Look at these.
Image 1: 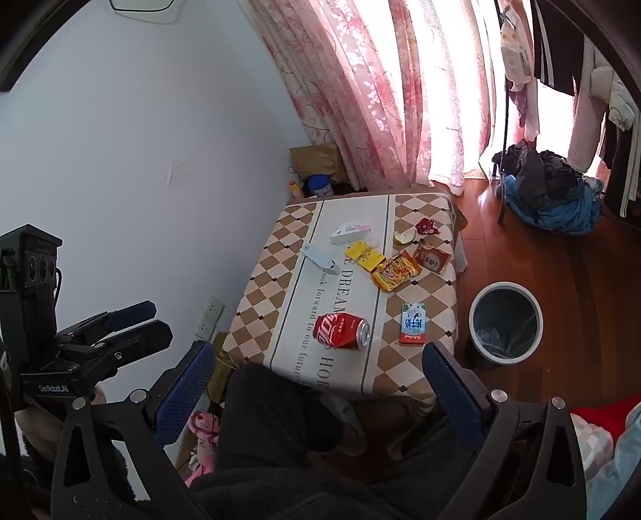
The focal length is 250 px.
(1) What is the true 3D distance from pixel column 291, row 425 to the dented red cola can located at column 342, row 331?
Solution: 23 centimeters.
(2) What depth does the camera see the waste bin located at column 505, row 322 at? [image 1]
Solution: 66 centimeters.
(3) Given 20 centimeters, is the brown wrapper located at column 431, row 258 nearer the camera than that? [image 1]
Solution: No.
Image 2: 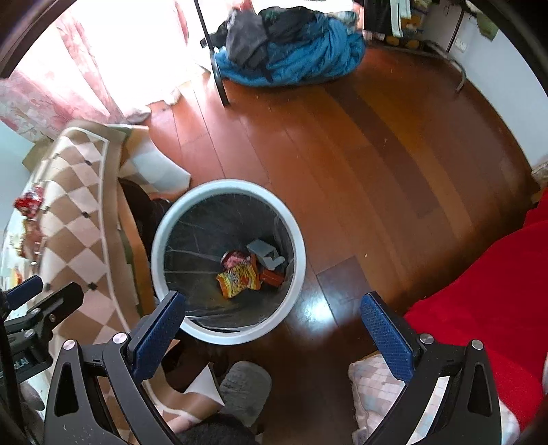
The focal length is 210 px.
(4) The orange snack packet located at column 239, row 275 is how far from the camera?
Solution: 47 centimeters.
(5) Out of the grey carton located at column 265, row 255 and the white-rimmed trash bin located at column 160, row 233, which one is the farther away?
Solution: The grey carton.
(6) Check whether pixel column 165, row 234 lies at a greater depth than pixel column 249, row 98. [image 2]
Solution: No.
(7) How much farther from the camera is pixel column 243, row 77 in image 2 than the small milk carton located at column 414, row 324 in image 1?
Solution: 17 centimeters.
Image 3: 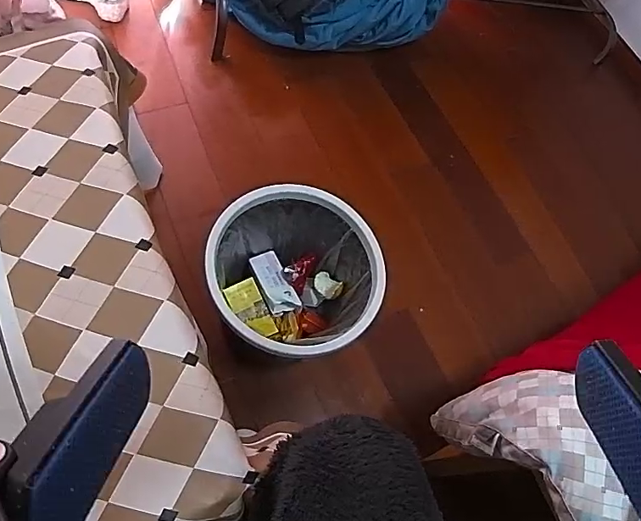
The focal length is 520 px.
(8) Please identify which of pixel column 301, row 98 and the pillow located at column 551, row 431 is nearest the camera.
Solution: The pillow located at column 551, row 431.
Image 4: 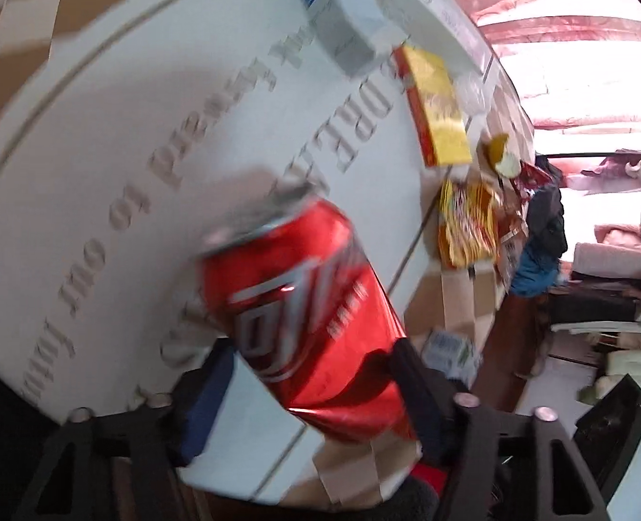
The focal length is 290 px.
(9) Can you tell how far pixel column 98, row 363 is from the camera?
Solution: 11 centimeters.
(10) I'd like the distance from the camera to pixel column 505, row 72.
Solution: 32 centimeters.
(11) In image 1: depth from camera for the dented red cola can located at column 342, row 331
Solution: 49 centimeters.
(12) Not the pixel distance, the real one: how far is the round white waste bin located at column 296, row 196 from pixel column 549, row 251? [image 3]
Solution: 72 centimeters.
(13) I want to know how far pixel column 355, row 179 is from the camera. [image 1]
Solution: 138 centimeters.
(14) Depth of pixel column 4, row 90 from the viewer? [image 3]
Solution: 50 centimeters.
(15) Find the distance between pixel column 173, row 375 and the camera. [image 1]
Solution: 8 centimeters.
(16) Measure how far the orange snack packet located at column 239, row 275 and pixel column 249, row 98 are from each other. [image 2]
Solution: 67 centimeters.
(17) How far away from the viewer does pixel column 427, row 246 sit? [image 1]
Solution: 54 centimeters.
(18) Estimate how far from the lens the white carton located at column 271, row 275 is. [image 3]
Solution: 84 centimeters.
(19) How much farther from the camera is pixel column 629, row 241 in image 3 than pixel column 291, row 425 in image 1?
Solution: 82 centimeters.
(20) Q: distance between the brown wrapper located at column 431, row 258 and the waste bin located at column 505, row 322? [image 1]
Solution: 46 centimeters.
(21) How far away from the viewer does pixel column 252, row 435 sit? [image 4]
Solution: 15 centimeters.
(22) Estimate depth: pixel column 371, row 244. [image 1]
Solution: 64 centimeters.
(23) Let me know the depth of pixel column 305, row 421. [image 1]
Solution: 49 centimeters.
